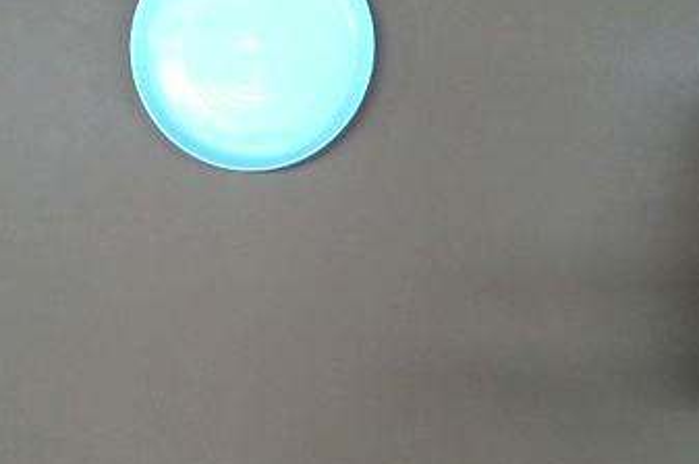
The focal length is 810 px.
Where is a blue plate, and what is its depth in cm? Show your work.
Location: (252, 34)
Opposite edges: (131, 46), (374, 46)
Span in the image = 374 - 131 = 243 px
Actual span: about 18.7 cm
Distance from the camera = focal length * actual span / span in the image = 810 * 18.7 / 243 = 62.3 cm
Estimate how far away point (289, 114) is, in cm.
62.3
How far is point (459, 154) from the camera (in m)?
0.622
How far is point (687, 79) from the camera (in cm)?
60.3
